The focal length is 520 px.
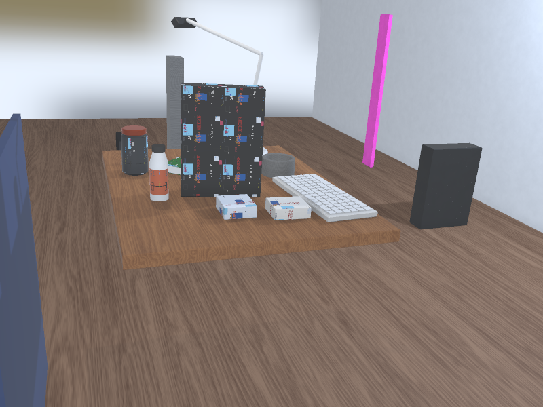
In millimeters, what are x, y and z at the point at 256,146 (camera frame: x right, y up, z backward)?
(-34, 135, -1230)

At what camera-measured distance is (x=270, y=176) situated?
143.2 cm

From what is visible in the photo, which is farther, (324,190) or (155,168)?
(324,190)

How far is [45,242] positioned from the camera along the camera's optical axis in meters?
2.706

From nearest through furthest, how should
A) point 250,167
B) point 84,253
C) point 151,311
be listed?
point 250,167
point 151,311
point 84,253

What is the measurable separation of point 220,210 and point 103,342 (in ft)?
3.485

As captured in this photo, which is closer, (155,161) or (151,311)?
(155,161)

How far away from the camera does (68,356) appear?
1.847 m

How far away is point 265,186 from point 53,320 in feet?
3.930

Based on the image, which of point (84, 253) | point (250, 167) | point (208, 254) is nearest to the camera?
point (208, 254)

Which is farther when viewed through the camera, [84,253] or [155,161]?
[84,253]

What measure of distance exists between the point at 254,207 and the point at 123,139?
1.453 ft

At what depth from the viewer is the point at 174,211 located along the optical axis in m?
1.155

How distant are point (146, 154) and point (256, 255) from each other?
51.7 cm

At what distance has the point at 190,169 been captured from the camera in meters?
1.228

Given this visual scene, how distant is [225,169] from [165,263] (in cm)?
34.2

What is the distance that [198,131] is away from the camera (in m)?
1.199

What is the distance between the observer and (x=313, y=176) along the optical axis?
1.407 m

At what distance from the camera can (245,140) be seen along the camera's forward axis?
1.221 metres

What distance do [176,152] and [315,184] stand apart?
0.512 metres

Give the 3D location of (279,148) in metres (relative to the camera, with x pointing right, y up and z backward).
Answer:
(0.026, 0.186, -1.756)

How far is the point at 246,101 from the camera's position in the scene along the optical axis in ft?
3.904

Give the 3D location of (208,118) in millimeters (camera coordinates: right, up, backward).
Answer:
(-145, 195, -1191)
